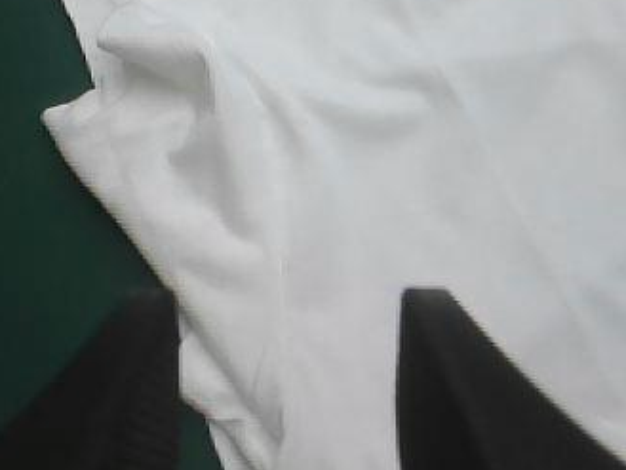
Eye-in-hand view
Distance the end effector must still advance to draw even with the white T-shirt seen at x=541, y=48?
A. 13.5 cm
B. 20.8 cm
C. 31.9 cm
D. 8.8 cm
C
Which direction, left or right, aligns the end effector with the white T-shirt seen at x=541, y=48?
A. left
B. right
B
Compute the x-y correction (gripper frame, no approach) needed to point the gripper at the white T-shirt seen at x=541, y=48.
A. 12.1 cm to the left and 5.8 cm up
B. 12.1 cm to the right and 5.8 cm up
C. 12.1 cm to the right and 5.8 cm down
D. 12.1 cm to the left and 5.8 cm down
C
